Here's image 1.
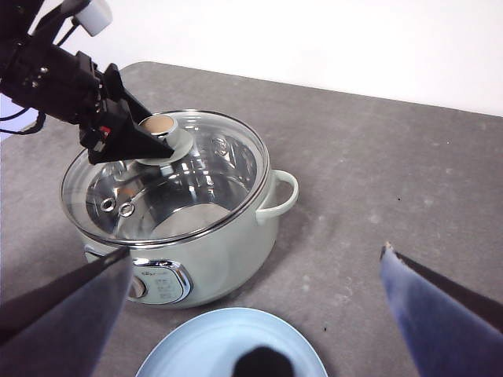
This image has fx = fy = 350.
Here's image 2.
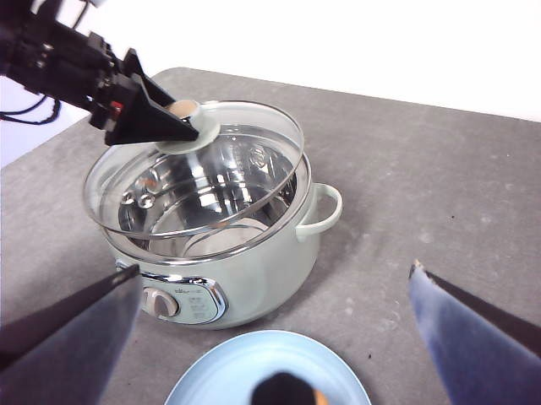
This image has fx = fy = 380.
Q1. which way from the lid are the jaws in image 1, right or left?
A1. right

